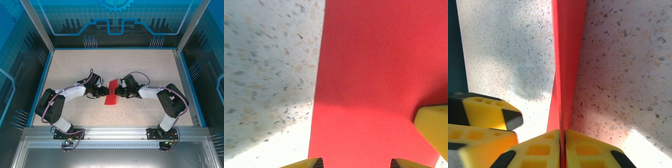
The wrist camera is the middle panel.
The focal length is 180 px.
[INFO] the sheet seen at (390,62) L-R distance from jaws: Right 0.02 m.
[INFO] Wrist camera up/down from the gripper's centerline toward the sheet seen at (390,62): Up.
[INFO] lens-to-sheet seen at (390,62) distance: 0.11 m.
